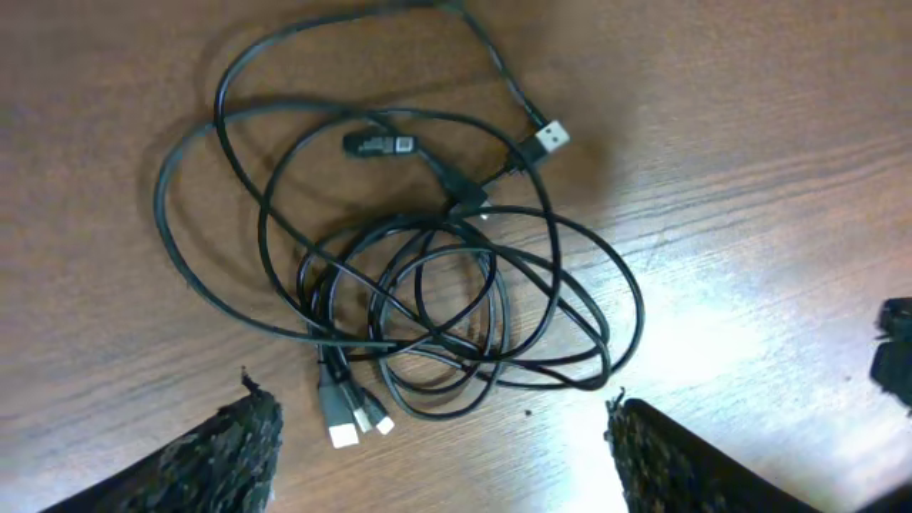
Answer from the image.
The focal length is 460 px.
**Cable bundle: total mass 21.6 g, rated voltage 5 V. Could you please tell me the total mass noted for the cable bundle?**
21.6 g

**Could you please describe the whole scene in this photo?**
Several thin black cables lie in a loose, looping tangle on a brown surface, with some of their plug ends showing. Dark gripper parts reach in from the bottom edge, and another dark object is partly visible at the right edge. Bright light reflects off the lower right of the surface.

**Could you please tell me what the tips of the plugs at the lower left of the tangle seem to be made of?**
They seem to be made of shiny, silvery metal.

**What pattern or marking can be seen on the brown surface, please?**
Streaky wood-grain lines

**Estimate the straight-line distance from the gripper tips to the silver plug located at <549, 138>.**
Approx. 0.188 m

